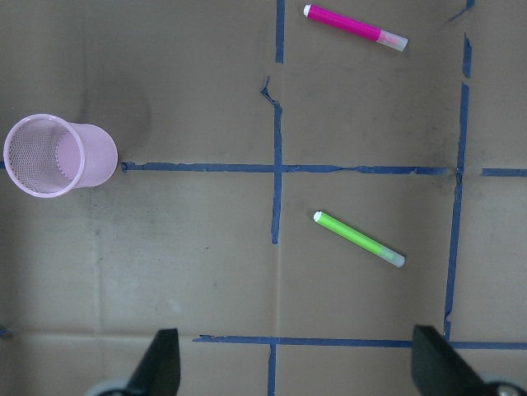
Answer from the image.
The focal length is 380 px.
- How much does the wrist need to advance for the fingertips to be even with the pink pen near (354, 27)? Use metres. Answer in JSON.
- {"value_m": 0.332}
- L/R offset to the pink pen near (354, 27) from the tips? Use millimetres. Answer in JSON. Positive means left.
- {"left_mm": -97}
